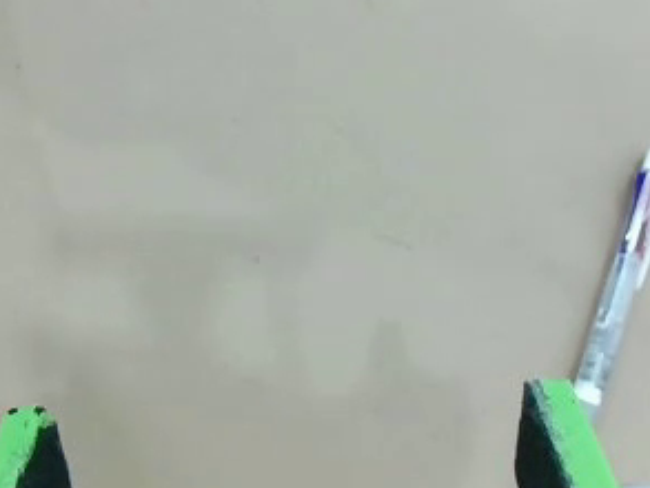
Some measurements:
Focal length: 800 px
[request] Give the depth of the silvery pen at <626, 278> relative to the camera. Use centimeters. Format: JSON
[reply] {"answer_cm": 26.1}
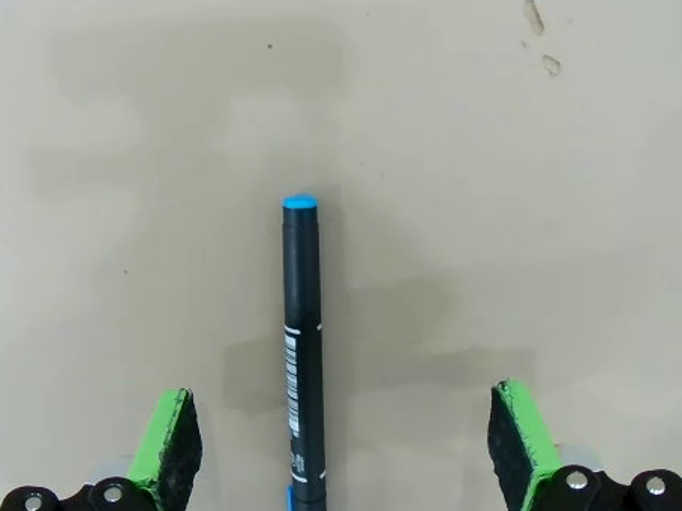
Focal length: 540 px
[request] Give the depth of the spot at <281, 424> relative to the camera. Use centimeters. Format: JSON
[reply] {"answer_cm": 16.7}
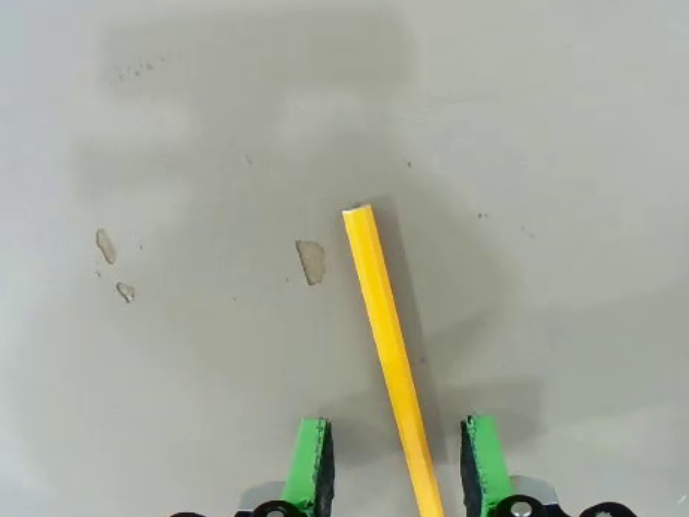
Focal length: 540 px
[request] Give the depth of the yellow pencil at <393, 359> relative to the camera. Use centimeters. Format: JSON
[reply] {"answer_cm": 14.7}
